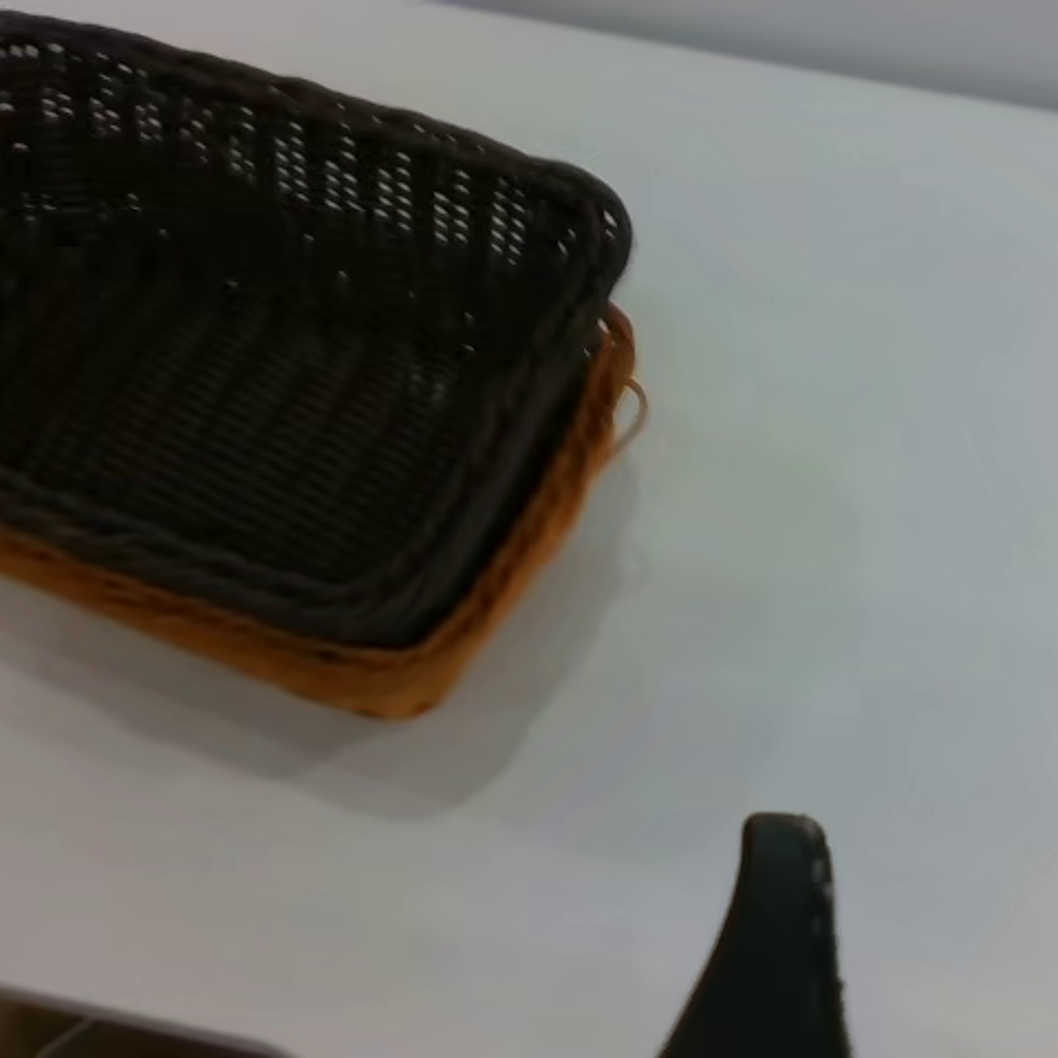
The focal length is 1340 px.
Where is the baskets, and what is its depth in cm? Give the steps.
Pixel: (254, 441)
Edge pixels: (181, 647), (340, 94)
Apparent size = sqrt((340 - 181)**2 + (647 - 94)**2) = 575 px
True size ~ 23.2 cm
Distance = focal length * true size / apparent size = 1340 * 23.2 / 575 = 54.1 cm
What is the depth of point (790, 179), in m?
0.709
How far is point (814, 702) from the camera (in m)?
0.539
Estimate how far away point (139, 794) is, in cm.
49.7
